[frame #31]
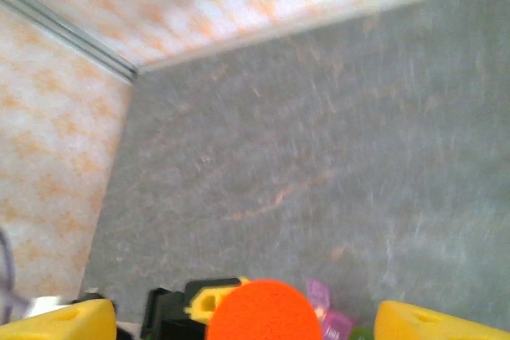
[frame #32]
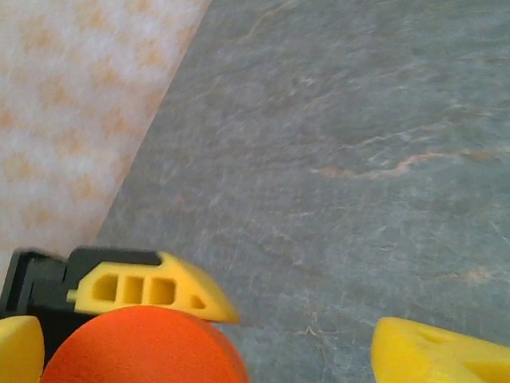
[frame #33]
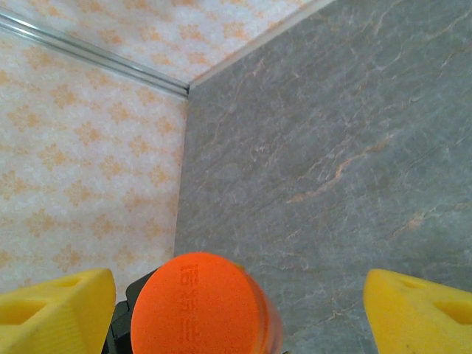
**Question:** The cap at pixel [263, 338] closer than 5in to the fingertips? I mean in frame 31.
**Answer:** yes

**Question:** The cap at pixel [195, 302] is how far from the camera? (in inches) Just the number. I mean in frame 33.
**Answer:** 4.4

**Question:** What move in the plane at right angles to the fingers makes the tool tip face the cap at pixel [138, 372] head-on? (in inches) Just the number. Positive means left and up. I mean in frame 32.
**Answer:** (0.6, -0.1)

